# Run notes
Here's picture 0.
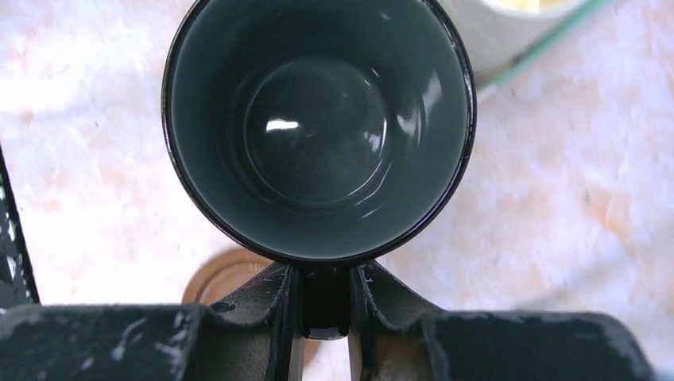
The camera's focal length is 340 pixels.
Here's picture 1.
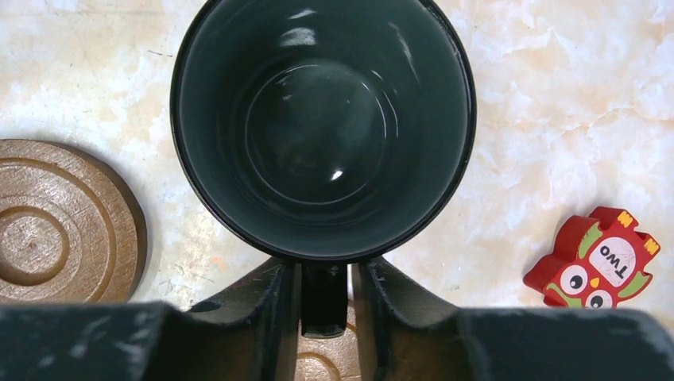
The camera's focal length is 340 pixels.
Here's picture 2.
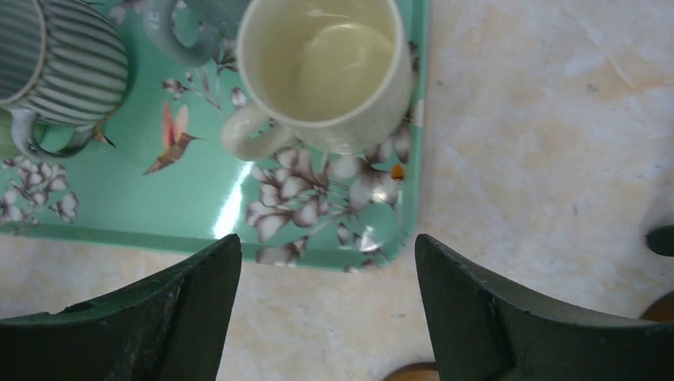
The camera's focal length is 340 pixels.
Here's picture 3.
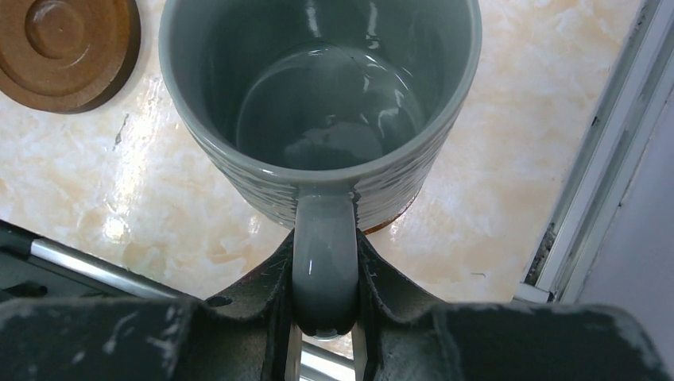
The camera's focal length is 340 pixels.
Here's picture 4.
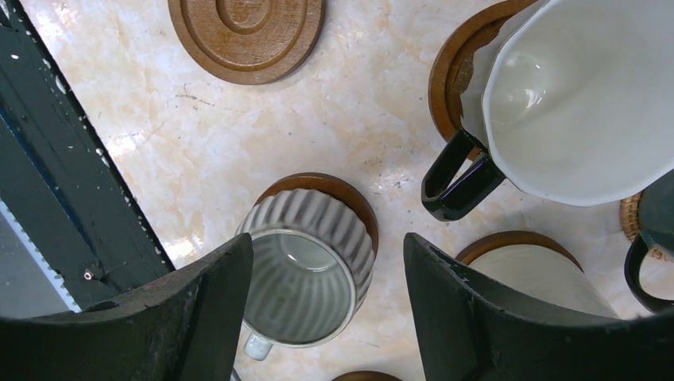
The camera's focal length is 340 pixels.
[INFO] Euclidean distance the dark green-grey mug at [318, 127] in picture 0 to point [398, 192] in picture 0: 39 millimeters
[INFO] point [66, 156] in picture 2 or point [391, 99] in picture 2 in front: point [391, 99] in picture 2
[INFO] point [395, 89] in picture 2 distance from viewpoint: 191 millimeters
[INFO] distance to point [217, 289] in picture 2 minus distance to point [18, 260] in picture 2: -225 millimeters
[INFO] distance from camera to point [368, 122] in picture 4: 257 millimeters
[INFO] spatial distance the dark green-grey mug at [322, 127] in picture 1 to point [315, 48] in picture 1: 28 millimeters
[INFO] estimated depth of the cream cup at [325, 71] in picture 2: 262 millimeters
